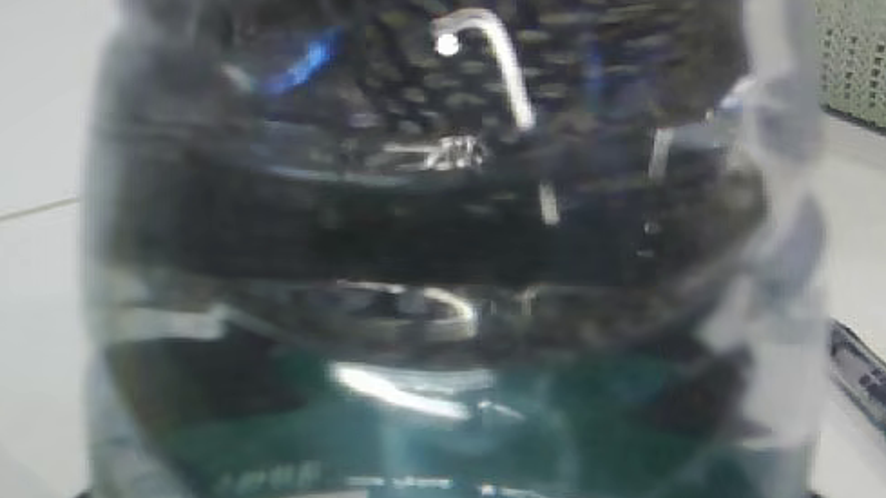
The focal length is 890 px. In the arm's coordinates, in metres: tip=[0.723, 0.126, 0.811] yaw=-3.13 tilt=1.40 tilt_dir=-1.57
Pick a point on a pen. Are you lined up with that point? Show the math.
Pen: at (885, 397)
Going straight down, the gripper lands: below the image
Error right in the image ≈ 0.110 m
Error up in the image ≈ 0.076 m
Image right, in the arm's axes = (cos(yaw), sin(yaw)) = (cos(-3.13), sin(-3.13)) = (-1.000, -0.012)
Image up, in the arm's axes = (-sin(yaw), cos(yaw)) = (0.012, -1.000)
Move = error right × image right + error up × image up = 0.110 × (-1.000, -0.012) + 0.076 × (0.012, -1.000) = (-0.109, -0.077) m
Goal = tip + move = (0.723, 0.126) + (-0.109, -0.077) = (0.614, 0.049) m
Length of the move = √((-0.109)² + (-0.077)²) = 0.133 m
Lined up (within 0.02 m)? 0.133 ≥ 0.02, so no
